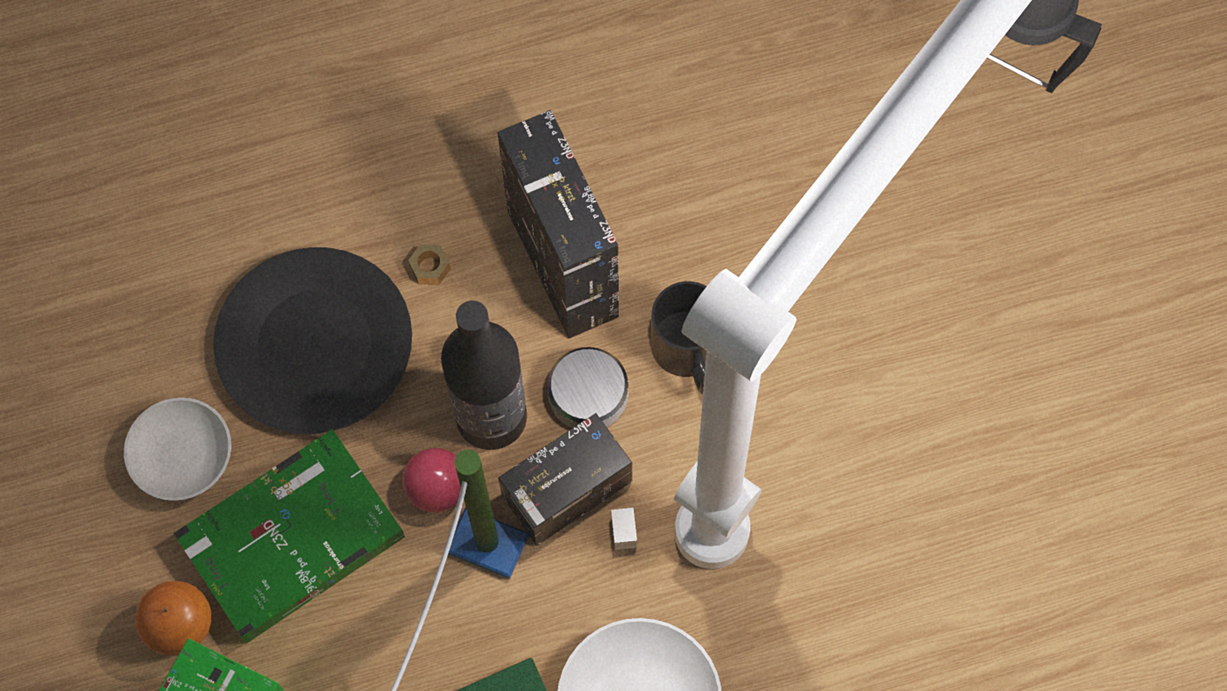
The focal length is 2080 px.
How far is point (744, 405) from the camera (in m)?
1.675
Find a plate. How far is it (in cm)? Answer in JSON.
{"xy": [312, 340], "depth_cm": 222.7}
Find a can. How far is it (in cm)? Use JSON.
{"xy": [587, 387], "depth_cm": 217.5}
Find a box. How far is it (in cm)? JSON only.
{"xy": [560, 224], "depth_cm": 205.5}
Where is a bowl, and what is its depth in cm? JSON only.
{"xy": [177, 449], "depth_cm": 218.7}
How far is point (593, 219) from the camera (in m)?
2.056
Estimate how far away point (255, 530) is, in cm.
213.0
